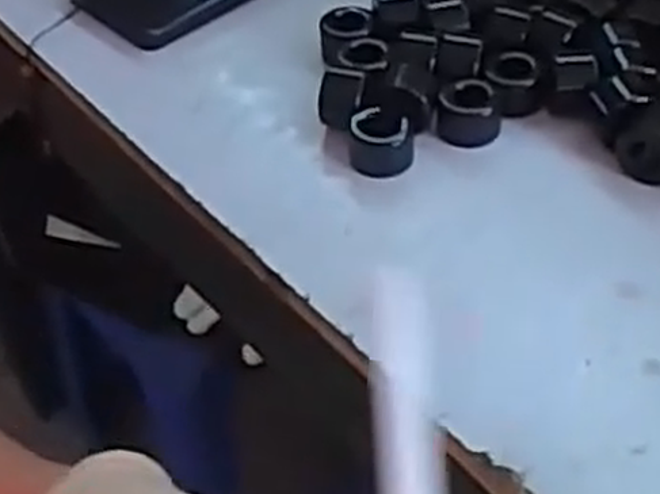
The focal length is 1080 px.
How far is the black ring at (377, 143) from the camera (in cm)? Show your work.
Endpoints: (377, 106), (377, 179)
True span ≈ 3.0 cm
Span in the image = 179 - 106 = 73 px
Depth = focal length * true span / span in the image = 1080 * 3.0 / 73 = 44.4 cm
